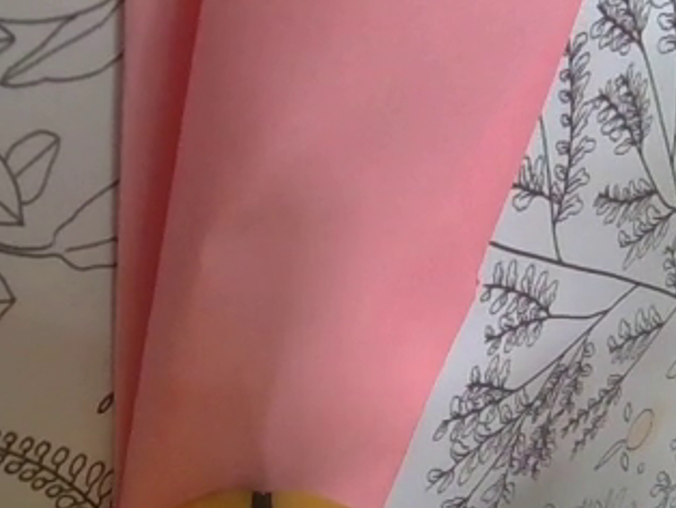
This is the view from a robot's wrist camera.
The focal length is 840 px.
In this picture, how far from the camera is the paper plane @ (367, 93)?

~0.082 metres

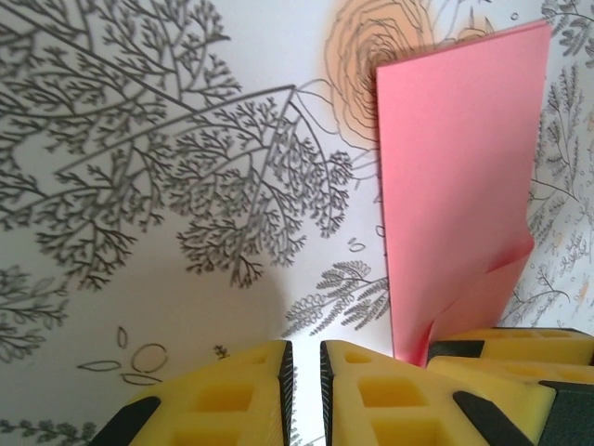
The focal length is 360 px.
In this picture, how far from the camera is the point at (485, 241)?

~0.152 metres

